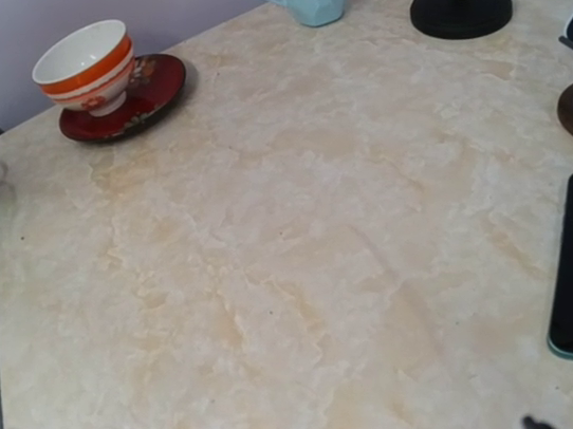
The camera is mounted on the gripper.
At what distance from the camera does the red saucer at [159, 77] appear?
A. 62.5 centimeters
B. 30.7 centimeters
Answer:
A
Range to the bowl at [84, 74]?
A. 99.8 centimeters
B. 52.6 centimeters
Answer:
B
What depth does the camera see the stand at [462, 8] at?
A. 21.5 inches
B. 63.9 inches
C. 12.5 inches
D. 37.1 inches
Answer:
A
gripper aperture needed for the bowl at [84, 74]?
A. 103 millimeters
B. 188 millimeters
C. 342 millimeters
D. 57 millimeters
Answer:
A
